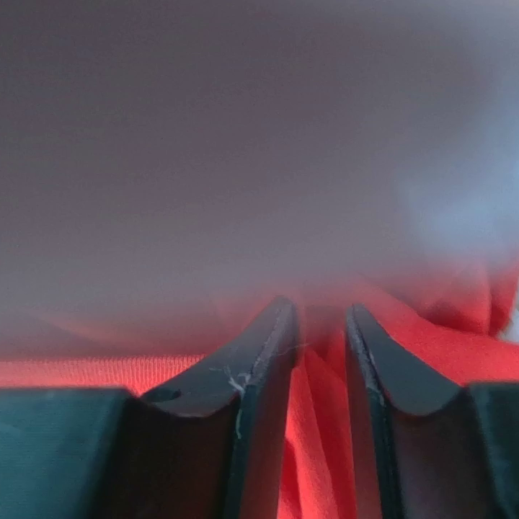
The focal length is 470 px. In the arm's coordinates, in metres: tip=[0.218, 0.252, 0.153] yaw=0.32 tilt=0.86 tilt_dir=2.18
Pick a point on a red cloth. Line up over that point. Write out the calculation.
Red cloth: pixel (324, 367)
Going straight down, the gripper lands at: (316, 311)
Gap right in the picture ≈ 0.002 m
Gap up in the picture ≈ -0.019 m
Picture right, in the arm's axes = (cos(yaw), sin(yaw)) = (cos(0.32), sin(0.32)) = (0.949, 0.315)
Picture up, in the arm's axes = (-sin(yaw), cos(yaw)) = (-0.315, 0.949)
Move = gap right × picture right + gap up × picture up = 0.002 × (0.949, 0.315) + (-0.019) × (-0.315, 0.949) = (0.008, -0.017) m
New position = tip + move = (0.218, 0.252) + (0.008, -0.017) = (0.226, 0.235) m
Length of the move = √(0.008² + (-0.017)²) = 0.019 m
Lined up before the move (within 0.02 m)? 0.019 < 0.02, so yes
